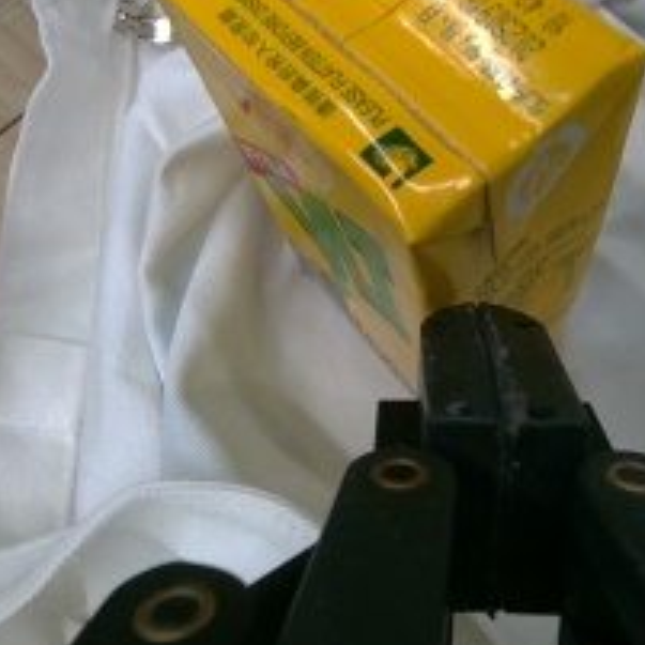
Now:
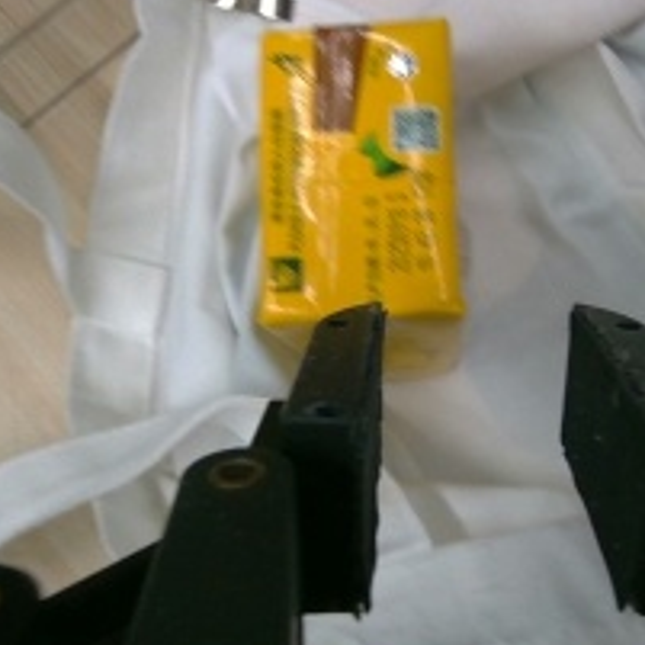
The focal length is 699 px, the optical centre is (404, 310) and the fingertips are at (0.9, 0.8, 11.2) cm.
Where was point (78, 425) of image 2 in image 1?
out of view
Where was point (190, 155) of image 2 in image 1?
[112, 200]
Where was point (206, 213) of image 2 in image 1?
[128, 259]
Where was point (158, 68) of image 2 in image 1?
[77, 109]
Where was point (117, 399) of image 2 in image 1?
[16, 516]
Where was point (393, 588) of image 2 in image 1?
out of view
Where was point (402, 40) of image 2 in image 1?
out of view
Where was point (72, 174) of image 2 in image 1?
out of view
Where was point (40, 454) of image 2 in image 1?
out of view
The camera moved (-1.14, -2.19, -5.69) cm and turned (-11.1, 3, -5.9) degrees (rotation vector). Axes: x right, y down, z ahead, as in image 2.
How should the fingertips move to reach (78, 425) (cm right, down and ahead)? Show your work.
In image 1: out of view, so can't triangulate
Estimated depth ≈ 20.8 cm
Right of the camera = (x - centre x) * depth / focal length = (78 - 404) * 20.8 / 699 = -9.7 cm
Down from the camera = (y - centre y) * depth / focal length = (425 - 310) * 20.8 / 699 = 3.4 cm
Offset = (right, down, depth) - fingertips = (-9.7, 3.4, 20.8) - (0.9, 0.8, 11.2) = (-10.6, 2.6, 9.6) cm
Between the fingers? no
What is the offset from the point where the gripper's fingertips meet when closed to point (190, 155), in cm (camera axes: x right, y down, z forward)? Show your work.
In image 1: (112, 200)
Lens distortion: small
Without the rotation = (112, 200) rotated by (11.1, -3, 5.9) degrees = (71, 16)
Shift in y = 16 - 155 = -139 px
Pixels from centre = 16 - 310 = -294 px
Depth = (focal length * move down - pixels from centre * move ahead) / shift = (699 * (-2.19) - (-294) * (-5.69)) / (-139) = (-1530.81 - 1672.86) / (-139) = -3203.67 / (-139) = 23.0 cm
Right of the camera = (x - centre x) * depth / focal length = (190 - 404) * 23.0 / 699 = -7.0 cm
Down from the camera = (y - centre y) * depth / focal length = (155 - 310) * 23.0 / 699 = -5.1 cm
Offset = (right, down, depth) - fingertips = (-7.0, -5.1, 23.0) - (0.9, 0.8, 11.2) = (-7.9, -5.9, 11.8) cm
Between the fingers? no
